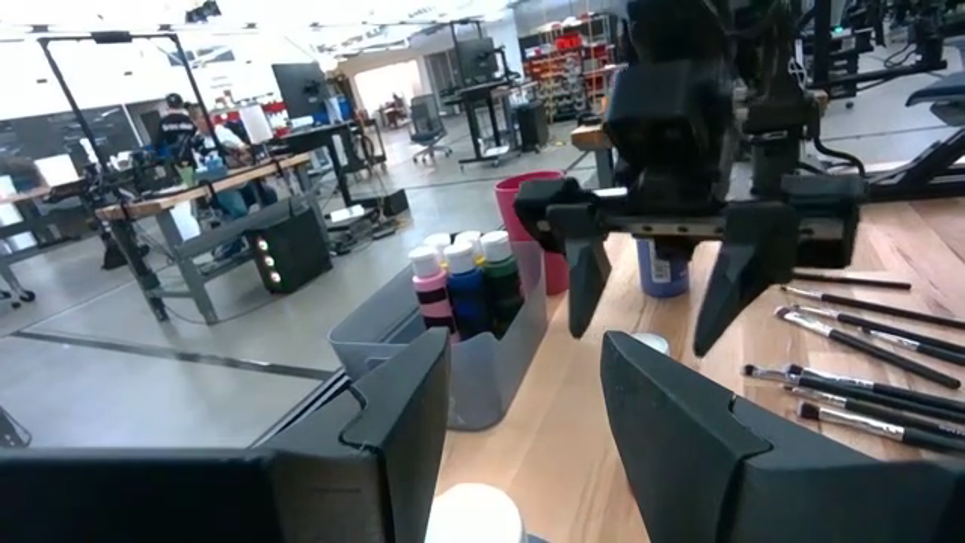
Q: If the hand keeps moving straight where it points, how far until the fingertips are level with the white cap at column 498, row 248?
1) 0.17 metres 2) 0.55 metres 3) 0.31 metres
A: 3
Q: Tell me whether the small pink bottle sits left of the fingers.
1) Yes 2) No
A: 1
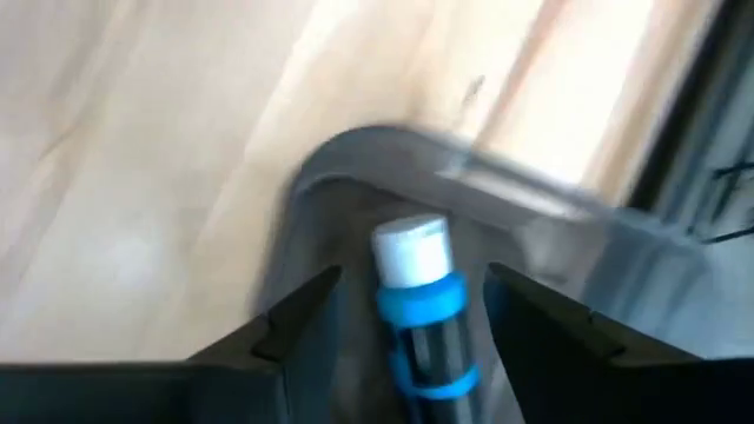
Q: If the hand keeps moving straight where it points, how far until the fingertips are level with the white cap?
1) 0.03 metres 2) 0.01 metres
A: 1
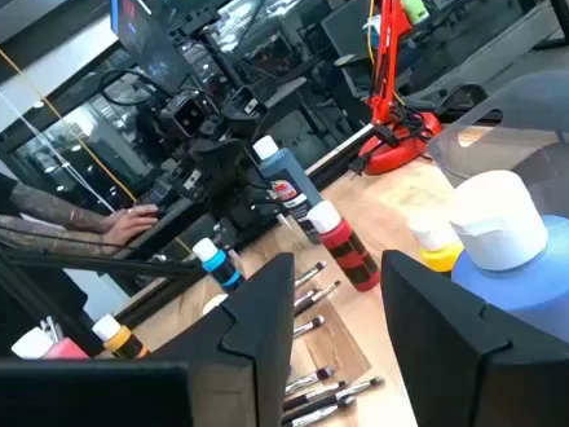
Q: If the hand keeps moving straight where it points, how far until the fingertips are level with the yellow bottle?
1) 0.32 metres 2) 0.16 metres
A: 2
